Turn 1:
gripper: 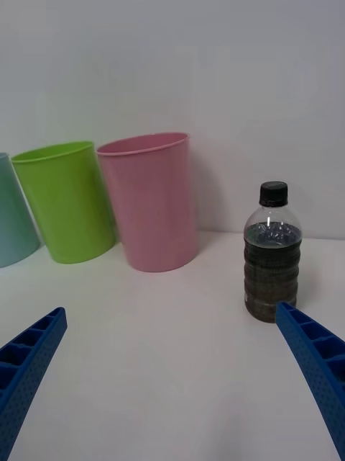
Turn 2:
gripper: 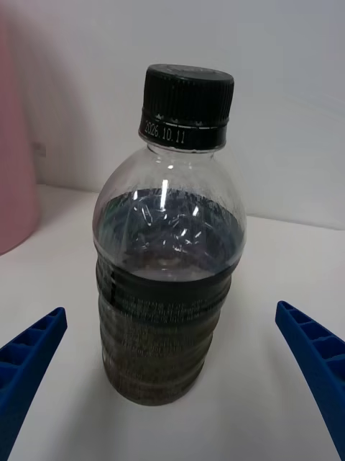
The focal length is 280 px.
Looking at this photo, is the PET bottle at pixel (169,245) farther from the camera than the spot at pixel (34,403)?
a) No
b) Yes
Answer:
a
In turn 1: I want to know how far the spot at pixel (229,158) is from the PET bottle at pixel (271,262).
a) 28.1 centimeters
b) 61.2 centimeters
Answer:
a
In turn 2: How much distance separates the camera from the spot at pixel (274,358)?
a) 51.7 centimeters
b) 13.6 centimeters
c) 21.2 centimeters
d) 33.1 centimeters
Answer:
c
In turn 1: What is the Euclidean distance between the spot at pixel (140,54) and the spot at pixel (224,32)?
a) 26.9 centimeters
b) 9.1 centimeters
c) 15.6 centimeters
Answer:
c
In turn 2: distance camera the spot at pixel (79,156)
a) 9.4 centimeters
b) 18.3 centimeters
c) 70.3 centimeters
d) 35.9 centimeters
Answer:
d
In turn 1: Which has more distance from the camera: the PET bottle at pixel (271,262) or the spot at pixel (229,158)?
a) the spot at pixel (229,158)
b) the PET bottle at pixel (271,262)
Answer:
a
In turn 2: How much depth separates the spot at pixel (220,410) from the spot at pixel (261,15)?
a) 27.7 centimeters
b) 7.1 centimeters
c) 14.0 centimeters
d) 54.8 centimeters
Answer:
b
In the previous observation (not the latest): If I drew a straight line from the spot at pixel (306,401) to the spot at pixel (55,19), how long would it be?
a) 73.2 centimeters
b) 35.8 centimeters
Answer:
a
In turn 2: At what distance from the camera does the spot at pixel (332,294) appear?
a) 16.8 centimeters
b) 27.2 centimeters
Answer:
b
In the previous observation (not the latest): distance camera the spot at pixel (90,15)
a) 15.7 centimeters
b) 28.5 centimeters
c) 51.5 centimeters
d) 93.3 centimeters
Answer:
c
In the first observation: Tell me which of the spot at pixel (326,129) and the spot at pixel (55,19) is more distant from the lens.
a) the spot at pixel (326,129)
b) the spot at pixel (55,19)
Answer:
b
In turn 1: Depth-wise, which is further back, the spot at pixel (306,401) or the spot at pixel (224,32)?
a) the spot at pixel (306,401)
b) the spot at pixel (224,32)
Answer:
b
